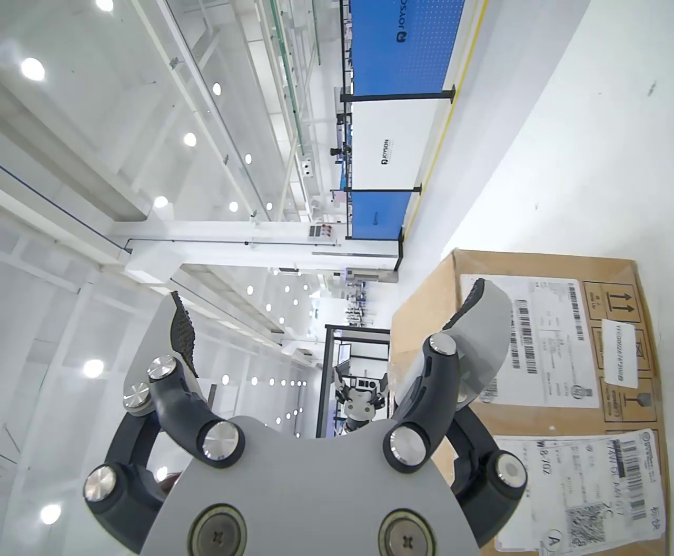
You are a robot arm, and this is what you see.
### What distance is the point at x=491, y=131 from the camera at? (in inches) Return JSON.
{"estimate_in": 69.0}

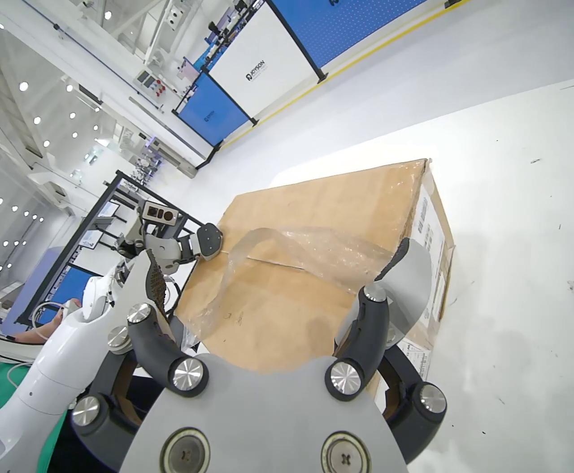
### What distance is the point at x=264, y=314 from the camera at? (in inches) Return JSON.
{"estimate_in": 8.7}

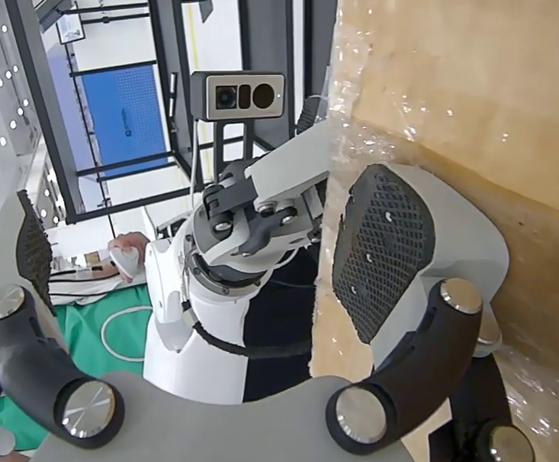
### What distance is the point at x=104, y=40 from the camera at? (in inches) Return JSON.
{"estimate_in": 101.9}

